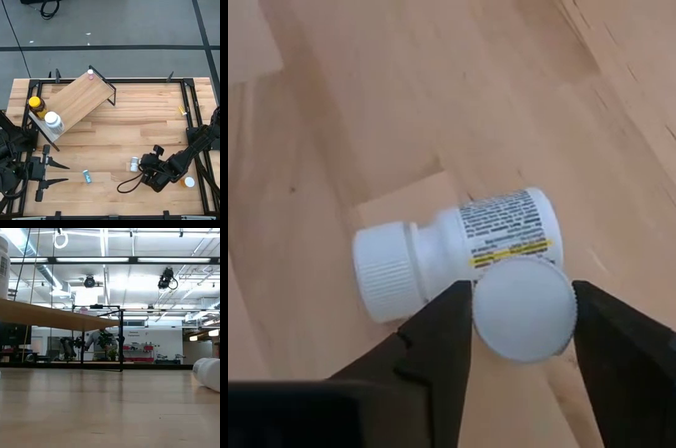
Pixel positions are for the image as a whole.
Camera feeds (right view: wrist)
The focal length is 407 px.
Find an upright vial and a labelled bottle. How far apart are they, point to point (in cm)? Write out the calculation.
Upright vial: pixel (521, 316), depth ≈ 9.6 cm
Labelled bottle: pixel (464, 243), depth ≈ 13.4 cm
Difference across the image ≈ 2.2 cm
Depth difference = 13.4 − 9.6 = 3.8 cm
Distance = √(difference across the image² + depth difference²) = √(2.2² + 3.8²) = 4.4 cm
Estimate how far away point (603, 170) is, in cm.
18.1
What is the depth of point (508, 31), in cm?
20.3
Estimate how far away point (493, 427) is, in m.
0.144
